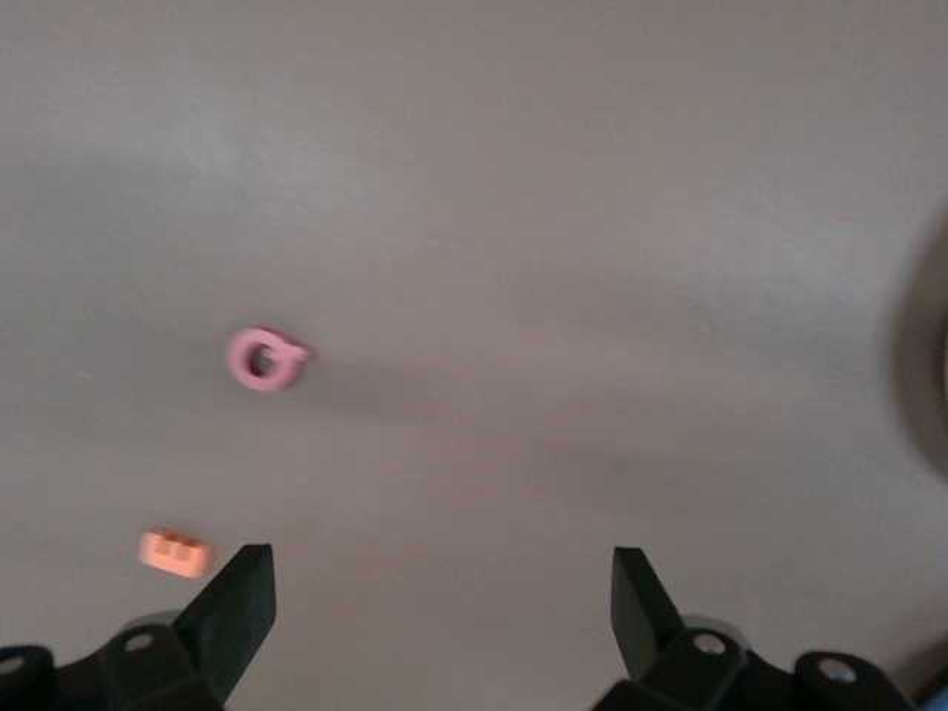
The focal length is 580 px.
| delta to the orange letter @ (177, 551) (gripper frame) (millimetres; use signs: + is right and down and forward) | [-161, 59, 153] |
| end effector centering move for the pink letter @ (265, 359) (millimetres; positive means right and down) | [-103, -51] |
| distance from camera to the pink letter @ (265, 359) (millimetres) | 304 |
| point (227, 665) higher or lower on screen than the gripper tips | lower |
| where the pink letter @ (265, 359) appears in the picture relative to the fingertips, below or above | above |
